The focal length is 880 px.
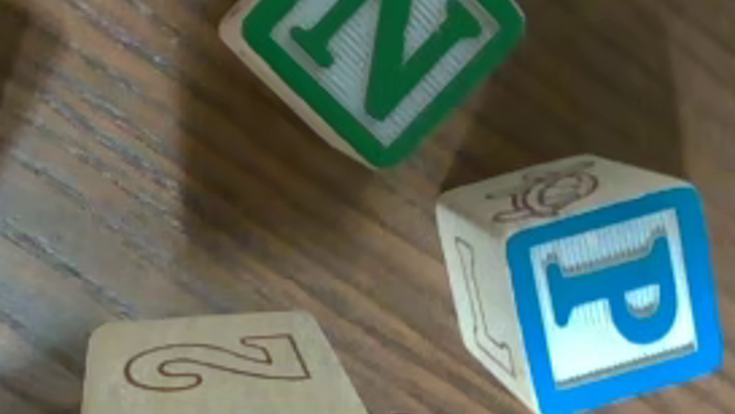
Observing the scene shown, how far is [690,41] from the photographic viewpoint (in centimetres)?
16.4

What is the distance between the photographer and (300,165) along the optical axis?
0.493ft

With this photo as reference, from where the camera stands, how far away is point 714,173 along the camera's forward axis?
0.17 metres

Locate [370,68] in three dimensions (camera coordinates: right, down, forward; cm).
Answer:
(0.0, -1.9, 11.9)

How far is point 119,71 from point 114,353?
0.189 ft

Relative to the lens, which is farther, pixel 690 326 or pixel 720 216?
pixel 720 216

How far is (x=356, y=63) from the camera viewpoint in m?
0.12

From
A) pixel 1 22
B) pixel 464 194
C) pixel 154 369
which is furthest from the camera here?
pixel 464 194

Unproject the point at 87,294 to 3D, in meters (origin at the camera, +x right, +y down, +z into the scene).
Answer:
(-0.048, 0.015, 0.145)

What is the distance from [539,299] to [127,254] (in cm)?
6.6

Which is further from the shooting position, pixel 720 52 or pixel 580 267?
pixel 720 52

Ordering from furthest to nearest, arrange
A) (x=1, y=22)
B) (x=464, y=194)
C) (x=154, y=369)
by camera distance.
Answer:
(x=464, y=194) → (x=1, y=22) → (x=154, y=369)

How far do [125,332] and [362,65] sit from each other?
0.154ft

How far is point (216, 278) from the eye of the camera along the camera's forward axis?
15.0 cm

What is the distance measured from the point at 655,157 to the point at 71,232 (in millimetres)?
104

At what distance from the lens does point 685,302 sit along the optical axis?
0.453ft

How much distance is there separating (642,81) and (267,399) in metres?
0.10

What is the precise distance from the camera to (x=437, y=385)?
0.17m

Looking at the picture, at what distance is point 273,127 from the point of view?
0.485 feet

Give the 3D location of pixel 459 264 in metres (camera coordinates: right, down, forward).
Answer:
(0.014, 0.010, 0.153)

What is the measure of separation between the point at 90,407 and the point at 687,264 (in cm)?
9.0

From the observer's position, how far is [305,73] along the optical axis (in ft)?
0.38
